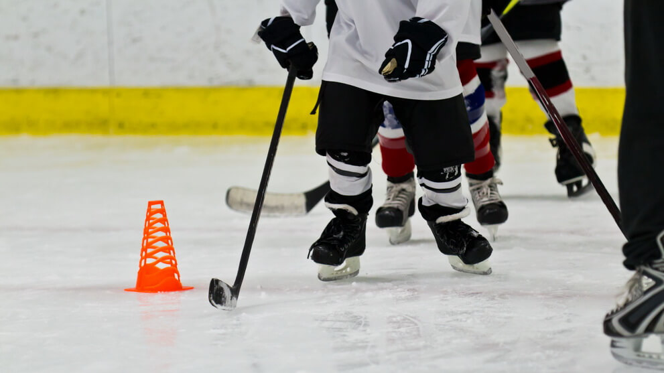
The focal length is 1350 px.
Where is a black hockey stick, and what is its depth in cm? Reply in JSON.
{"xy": [218, 286], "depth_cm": 338.2}
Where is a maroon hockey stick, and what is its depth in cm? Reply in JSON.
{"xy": [554, 116], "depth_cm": 382.3}
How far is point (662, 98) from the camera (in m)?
2.904
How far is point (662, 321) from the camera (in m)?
2.839
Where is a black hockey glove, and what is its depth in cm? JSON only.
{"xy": [413, 50], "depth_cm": 347.5}
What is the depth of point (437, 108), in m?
3.723
